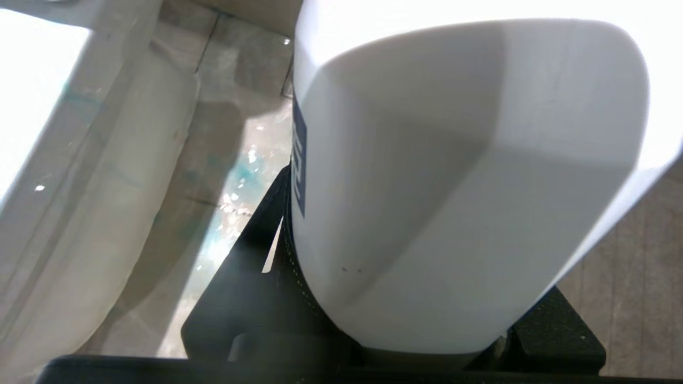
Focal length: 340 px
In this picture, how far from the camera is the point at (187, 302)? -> Close to 0.585 metres.
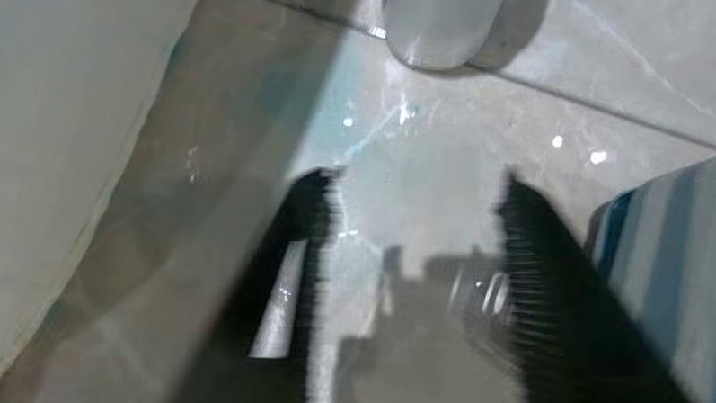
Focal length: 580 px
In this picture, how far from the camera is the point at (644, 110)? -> Close to 0.332 metres.
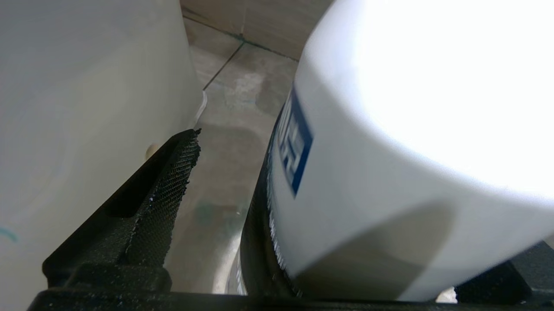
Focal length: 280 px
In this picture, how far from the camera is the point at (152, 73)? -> Close to 0.224 metres.
